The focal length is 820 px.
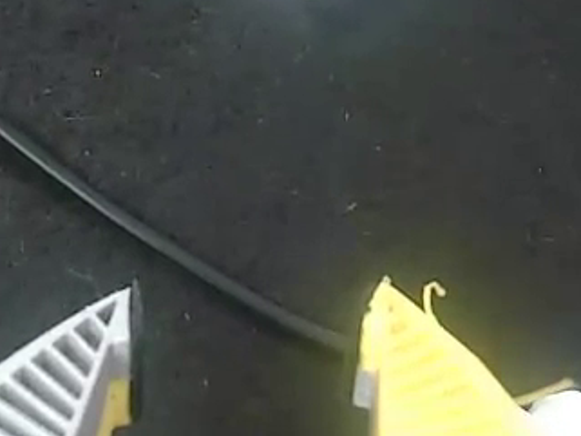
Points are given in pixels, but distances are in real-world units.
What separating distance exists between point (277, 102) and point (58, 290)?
68 millimetres

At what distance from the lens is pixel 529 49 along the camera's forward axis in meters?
0.222

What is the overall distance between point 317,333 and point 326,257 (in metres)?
0.018

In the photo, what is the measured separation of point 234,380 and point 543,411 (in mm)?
65

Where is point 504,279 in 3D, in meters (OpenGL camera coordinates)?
(0.050, -0.014, -0.199)

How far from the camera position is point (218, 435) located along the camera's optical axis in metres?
0.170

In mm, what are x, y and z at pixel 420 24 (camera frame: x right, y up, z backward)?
(34, 50, -215)

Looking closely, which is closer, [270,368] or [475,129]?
[270,368]

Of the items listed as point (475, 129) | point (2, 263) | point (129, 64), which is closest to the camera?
point (2, 263)

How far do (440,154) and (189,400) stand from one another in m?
0.086

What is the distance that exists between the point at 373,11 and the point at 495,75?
0.035 metres

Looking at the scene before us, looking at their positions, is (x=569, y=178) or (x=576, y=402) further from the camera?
(x=569, y=178)

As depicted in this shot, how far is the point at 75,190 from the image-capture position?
0.175 metres

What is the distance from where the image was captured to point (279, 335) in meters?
0.180

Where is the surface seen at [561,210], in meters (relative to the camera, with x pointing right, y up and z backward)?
(0.066, 0.002, -0.209)

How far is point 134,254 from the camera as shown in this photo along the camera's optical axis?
0.176m

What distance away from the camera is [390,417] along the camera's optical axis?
0.357ft

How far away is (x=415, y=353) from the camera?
0.401 feet

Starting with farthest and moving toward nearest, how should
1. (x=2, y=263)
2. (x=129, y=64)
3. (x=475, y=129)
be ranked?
(x=475, y=129)
(x=129, y=64)
(x=2, y=263)

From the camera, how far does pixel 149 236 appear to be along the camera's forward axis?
0.176 metres

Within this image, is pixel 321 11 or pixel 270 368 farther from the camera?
pixel 321 11

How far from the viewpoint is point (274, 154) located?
192 millimetres

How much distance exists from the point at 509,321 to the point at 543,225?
1.05 inches
